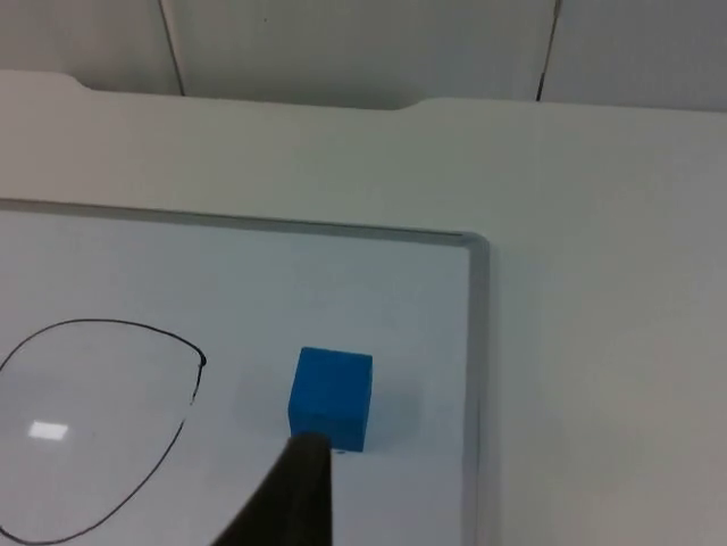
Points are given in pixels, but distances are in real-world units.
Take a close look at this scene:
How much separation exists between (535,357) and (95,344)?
1.113 ft

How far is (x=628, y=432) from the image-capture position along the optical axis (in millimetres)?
489

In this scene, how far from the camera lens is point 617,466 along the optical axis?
0.474 meters

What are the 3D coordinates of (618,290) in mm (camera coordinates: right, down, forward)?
(209, -2, 570)

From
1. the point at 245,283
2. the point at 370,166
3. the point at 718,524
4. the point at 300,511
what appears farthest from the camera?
the point at 370,166

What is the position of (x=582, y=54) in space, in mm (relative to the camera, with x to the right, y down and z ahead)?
(216, -235, 688)

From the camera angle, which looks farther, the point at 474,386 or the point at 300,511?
the point at 474,386

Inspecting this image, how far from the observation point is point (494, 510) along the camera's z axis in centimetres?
45.5

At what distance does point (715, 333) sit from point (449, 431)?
0.228m

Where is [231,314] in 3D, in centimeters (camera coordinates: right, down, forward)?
(-10.5, 1.8, 55.6)

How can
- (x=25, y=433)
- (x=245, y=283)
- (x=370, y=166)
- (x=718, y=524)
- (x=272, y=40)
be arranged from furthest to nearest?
(x=272, y=40) → (x=370, y=166) → (x=245, y=283) → (x=25, y=433) → (x=718, y=524)

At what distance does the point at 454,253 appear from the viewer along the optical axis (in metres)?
0.595

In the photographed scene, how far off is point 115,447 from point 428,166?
0.379 metres

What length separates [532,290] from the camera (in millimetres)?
571

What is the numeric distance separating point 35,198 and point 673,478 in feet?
1.918

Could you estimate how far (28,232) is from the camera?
0.620 meters

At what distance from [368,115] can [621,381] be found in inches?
14.82

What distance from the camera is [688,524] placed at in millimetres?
448

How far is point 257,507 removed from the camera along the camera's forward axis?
3.58 inches

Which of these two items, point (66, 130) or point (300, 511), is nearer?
point (300, 511)

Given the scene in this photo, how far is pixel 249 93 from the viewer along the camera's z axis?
2.547 ft

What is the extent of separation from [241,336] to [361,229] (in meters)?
0.149

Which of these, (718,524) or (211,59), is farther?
(211,59)
